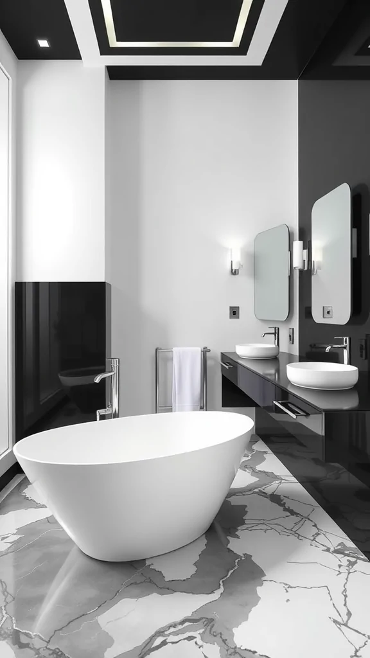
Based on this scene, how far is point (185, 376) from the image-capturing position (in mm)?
3748

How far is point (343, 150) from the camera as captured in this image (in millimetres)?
2926

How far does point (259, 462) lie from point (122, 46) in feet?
10.3

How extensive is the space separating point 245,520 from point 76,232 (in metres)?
2.30

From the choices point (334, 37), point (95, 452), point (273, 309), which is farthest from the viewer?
point (273, 309)

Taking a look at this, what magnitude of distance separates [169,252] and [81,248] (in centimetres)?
77

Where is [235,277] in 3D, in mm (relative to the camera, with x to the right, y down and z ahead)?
(426, -431, 3902)

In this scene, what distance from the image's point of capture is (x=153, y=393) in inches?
153

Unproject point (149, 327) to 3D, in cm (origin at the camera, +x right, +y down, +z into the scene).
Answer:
(-30, -1, 387)

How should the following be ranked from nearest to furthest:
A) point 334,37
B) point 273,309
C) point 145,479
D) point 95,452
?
point 145,479 < point 95,452 < point 334,37 < point 273,309

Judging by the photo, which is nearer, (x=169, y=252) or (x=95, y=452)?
(x=95, y=452)

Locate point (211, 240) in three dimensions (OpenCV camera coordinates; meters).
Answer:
(0.22, -0.75, 3.88)

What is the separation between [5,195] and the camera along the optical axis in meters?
3.20

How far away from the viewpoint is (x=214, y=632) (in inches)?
63.1

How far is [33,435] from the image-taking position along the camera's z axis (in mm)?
2223

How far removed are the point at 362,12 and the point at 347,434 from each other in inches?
92.9

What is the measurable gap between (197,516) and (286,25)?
3.04m

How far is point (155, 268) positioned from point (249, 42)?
1.76 metres

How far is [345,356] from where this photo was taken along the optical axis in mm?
2627

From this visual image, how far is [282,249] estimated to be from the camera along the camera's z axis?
3.74 metres

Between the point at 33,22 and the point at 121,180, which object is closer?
the point at 33,22

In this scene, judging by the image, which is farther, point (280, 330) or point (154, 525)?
point (280, 330)

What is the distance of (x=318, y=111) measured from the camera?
338 cm
